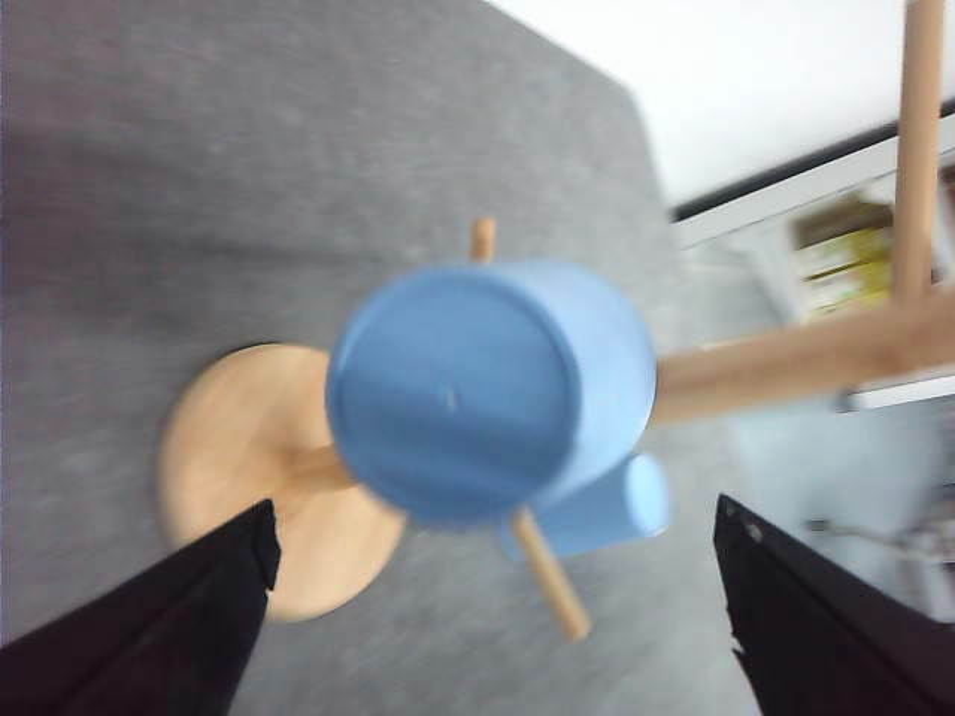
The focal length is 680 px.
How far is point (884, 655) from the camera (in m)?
0.078
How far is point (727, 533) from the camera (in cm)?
11.8
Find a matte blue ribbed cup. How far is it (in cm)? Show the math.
Location: (496, 384)
Edges: (483, 265), (499, 517)
Apparent size = sqrt((499 - 483)**2 + (517 - 265)**2) = 253 px
Actual size ~ 5.4 cm
Distance = focal length * actual size / apparent size = 680 * 5.4 / 253 = 14.5 cm
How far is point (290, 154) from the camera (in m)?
0.444
